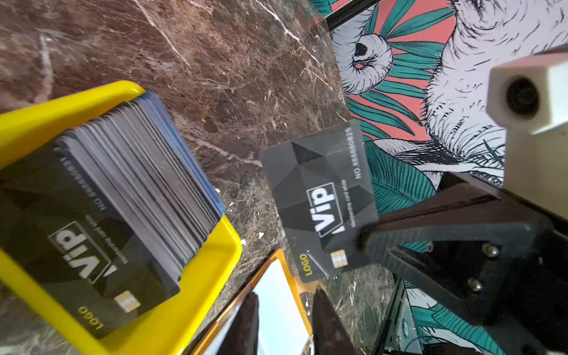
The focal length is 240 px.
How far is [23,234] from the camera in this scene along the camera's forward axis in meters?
0.110

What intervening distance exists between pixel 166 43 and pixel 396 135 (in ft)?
2.074

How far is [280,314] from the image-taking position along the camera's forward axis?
0.830ft

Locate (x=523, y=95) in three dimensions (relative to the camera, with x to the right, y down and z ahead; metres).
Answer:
(0.118, -0.038, 0.117)

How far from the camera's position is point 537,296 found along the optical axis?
124 millimetres

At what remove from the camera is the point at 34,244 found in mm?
112

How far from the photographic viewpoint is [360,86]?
0.722m

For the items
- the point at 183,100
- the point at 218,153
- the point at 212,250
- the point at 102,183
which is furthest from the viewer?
the point at 218,153

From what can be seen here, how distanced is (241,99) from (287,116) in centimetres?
10.1

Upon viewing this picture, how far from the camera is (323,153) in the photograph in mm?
126

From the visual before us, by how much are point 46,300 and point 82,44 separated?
15.1cm

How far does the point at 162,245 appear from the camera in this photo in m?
0.130

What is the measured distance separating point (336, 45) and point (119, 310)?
2.662 ft

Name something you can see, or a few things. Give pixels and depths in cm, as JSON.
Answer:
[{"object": "credit cards", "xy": [95, 196], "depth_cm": 11.2}]

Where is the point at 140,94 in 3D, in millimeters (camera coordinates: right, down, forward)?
(-88, -48, 145)

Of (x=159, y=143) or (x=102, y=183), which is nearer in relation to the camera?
(x=102, y=183)

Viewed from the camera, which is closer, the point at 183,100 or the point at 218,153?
the point at 183,100

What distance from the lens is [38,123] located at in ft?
0.343
